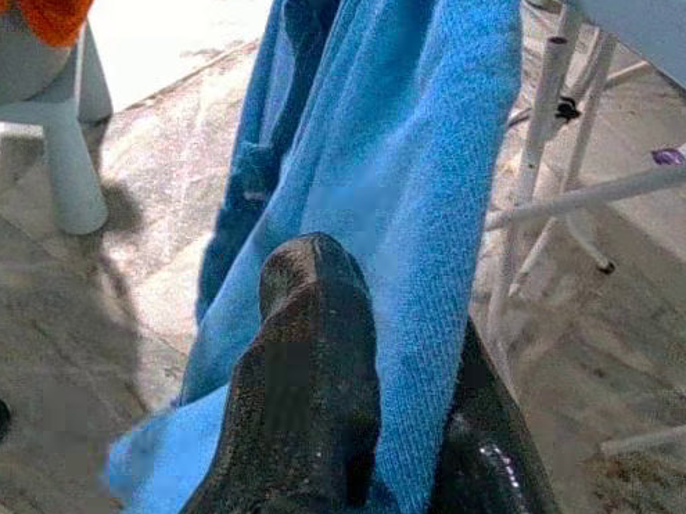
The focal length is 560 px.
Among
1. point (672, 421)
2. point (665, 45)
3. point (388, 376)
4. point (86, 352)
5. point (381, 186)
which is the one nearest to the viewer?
point (388, 376)

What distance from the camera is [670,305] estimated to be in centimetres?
125.4

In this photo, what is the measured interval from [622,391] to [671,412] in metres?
0.108

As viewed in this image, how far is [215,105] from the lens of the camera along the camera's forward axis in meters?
1.117

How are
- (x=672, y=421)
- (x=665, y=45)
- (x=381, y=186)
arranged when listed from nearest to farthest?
(x=381, y=186), (x=665, y=45), (x=672, y=421)

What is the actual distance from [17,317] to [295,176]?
82.7cm

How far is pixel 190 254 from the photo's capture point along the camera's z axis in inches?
37.13

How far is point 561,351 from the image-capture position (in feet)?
3.597

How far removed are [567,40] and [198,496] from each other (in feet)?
2.162

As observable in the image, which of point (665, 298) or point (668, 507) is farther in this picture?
point (665, 298)

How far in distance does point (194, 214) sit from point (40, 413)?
1.336ft

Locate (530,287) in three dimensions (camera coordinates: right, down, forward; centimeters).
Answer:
(37.3, 6.3, 115.0)

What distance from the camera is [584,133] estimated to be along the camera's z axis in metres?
0.992

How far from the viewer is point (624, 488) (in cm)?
99.8

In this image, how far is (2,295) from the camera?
0.811m

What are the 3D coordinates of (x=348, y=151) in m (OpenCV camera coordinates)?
(0.001, -0.021, 0.112)

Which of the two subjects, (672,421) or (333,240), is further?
(672,421)

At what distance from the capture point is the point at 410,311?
64 millimetres

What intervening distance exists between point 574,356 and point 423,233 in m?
1.138

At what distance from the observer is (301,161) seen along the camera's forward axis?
135 mm

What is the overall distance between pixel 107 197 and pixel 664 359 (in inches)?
44.48

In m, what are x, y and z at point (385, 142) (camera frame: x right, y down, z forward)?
(0.007, -0.020, 0.097)
